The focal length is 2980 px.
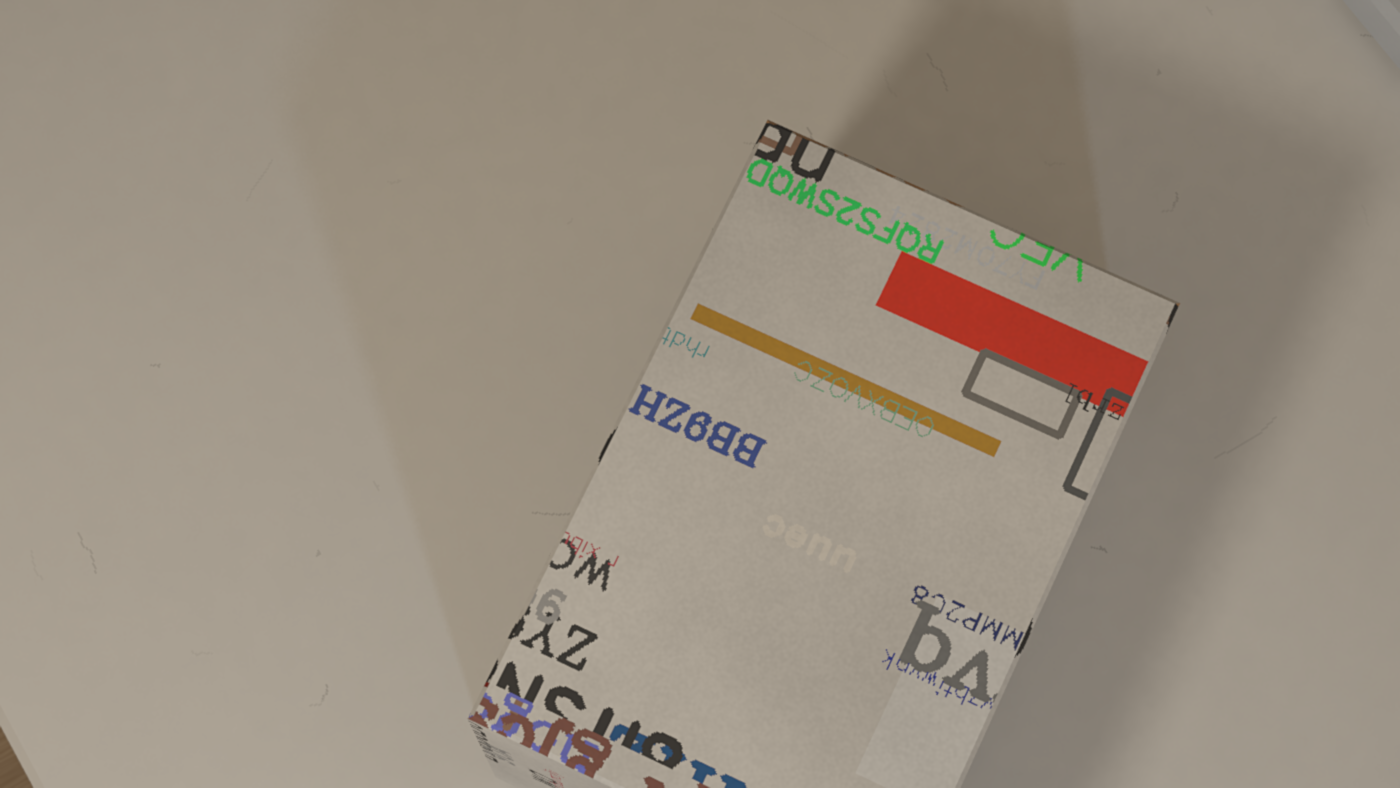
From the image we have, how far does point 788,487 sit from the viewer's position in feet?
1.61

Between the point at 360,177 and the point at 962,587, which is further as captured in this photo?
the point at 360,177

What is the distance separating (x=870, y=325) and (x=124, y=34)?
0.578 ft

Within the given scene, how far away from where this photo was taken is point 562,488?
1.840ft

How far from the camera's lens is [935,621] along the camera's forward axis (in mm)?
486

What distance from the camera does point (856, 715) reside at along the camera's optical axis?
1.580 ft

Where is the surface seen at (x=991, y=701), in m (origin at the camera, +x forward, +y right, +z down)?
(0.482, 0.047, 0.050)

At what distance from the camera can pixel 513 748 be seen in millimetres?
491

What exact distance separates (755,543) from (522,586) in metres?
0.08

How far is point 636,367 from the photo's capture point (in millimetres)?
567

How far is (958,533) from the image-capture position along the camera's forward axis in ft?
1.61

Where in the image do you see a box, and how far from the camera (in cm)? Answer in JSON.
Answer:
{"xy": [824, 497], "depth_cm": 49.1}

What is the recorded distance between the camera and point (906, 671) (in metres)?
0.48

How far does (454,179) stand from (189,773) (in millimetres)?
124

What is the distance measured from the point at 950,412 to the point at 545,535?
0.321 feet

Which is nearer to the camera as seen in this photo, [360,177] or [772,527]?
[772,527]

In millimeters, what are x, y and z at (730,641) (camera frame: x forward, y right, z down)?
(485, 5, 40)
